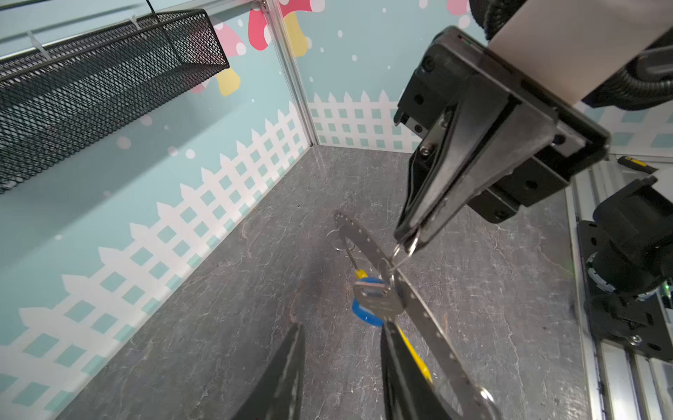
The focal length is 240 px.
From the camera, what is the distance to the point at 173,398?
0.380 meters

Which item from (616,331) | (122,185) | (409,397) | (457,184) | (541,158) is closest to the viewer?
(409,397)

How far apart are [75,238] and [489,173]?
2.065 ft

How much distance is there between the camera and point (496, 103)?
0.110 metres

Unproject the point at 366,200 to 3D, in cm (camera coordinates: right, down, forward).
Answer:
(6.6, -0.7, 59.5)

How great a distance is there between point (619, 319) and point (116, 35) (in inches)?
32.21

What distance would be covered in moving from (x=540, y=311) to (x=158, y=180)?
0.736 m

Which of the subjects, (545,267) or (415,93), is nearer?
(415,93)

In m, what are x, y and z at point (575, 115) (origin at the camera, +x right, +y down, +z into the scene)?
(0.117, -0.041, 0.118)

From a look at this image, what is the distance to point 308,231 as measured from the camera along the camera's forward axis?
0.565m

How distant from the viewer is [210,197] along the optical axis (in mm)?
615

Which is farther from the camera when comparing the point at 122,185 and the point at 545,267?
the point at 122,185

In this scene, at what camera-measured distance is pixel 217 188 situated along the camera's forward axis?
0.628 m

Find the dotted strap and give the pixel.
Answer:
[419, 309]

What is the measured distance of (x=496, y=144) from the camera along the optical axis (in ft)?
0.343

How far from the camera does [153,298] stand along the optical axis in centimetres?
53.7

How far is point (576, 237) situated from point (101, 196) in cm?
85.9

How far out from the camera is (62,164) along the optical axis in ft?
1.291
